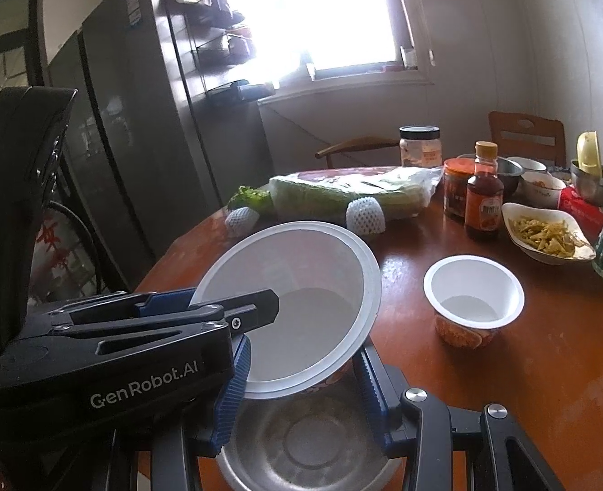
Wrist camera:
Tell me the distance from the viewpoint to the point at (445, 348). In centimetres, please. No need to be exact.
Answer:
24
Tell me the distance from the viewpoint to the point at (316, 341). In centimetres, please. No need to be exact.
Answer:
16
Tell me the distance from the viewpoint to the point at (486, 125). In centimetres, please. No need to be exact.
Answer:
110
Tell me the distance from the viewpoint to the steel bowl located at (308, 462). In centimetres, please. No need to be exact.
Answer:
17
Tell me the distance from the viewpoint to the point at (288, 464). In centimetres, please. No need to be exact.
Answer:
17
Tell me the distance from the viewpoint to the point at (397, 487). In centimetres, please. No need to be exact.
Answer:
14
